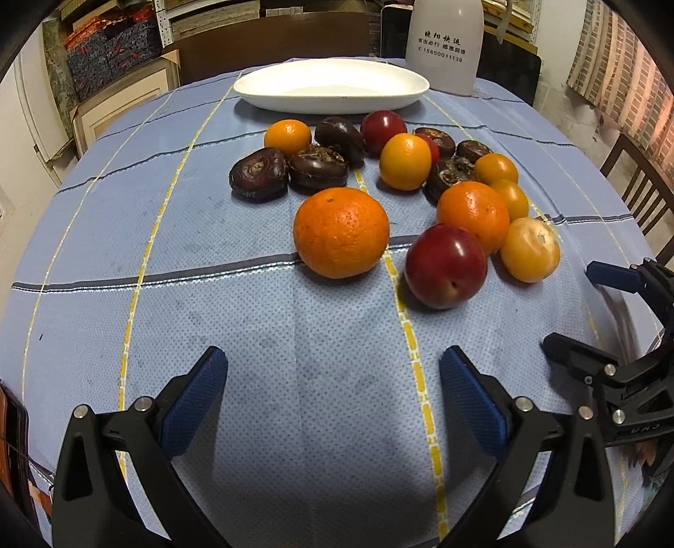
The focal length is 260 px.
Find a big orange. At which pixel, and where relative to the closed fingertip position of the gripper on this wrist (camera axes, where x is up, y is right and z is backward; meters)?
(341, 233), offset (0.054, 0.004, 0.021)

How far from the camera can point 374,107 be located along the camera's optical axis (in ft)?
0.709

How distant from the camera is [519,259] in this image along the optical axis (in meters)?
0.120

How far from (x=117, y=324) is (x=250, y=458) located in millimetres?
115

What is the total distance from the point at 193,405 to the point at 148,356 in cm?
6.1

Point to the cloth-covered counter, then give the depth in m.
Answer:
(190, 304), 0.128 m

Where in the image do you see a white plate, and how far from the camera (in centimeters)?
(333, 87), 30.4 centimeters

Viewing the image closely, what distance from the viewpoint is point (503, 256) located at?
0.132 metres

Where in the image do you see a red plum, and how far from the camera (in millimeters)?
(445, 266), 103 millimeters

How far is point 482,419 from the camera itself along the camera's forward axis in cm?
6.8

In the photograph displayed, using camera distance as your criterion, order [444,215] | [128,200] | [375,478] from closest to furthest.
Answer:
1. [375,478]
2. [444,215]
3. [128,200]

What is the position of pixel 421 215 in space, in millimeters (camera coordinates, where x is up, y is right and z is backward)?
(41, 58, -161)

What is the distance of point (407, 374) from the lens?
10.8 cm

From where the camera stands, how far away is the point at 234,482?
0.263ft

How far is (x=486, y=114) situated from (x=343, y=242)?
0.393 meters

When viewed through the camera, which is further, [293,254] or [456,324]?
[293,254]

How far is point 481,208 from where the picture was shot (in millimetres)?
119

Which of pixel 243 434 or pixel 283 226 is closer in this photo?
pixel 243 434

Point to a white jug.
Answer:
[445, 42]

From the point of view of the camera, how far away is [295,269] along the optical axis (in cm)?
13.9

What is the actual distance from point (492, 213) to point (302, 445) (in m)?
0.147

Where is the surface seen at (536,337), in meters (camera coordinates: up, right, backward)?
(-0.035, 0.118, -0.113)

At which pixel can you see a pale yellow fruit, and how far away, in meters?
(530,250), 0.115 meters
